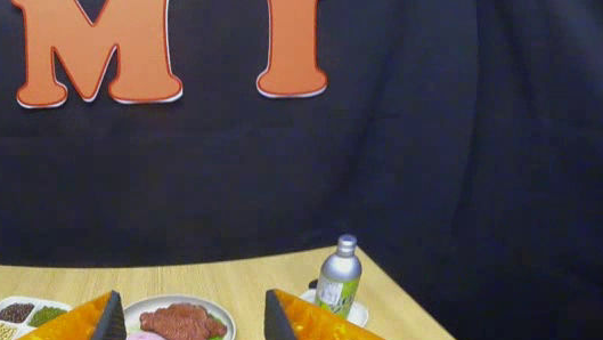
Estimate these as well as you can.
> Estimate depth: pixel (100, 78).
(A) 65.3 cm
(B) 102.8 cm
A
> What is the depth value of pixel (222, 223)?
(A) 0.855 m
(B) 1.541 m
A
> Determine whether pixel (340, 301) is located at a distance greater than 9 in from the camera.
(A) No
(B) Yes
B
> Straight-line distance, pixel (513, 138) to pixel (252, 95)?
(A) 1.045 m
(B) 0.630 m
B
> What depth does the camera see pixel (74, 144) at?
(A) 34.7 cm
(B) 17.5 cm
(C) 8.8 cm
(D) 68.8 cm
D
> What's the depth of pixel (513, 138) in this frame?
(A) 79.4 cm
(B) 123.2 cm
A
